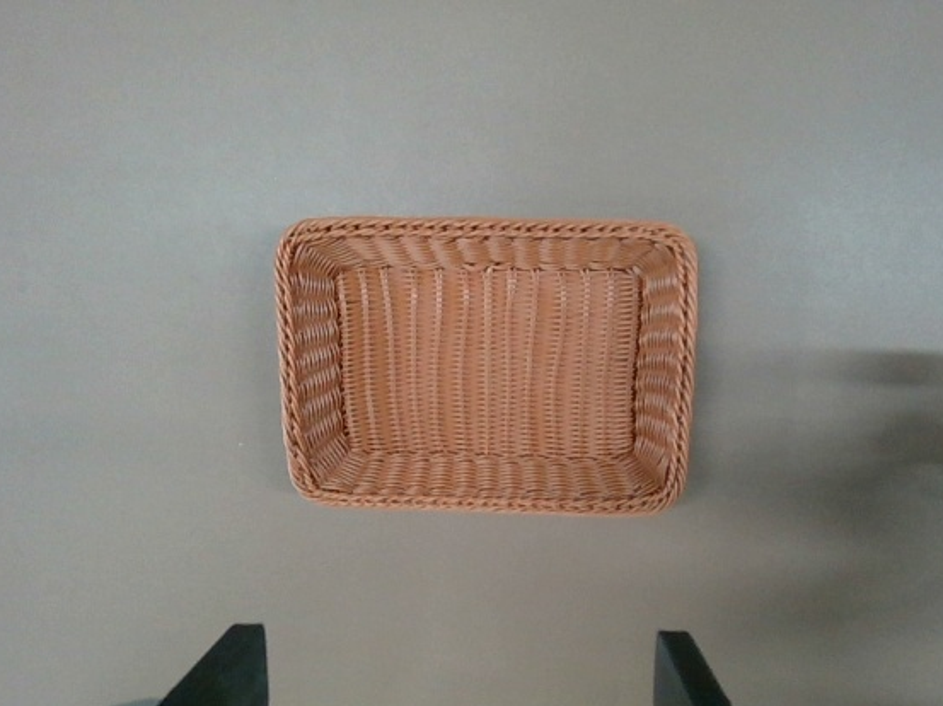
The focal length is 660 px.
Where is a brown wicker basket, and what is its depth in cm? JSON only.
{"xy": [495, 365], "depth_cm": 60.7}
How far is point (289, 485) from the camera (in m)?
0.642
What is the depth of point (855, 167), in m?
0.565
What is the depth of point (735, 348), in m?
0.601
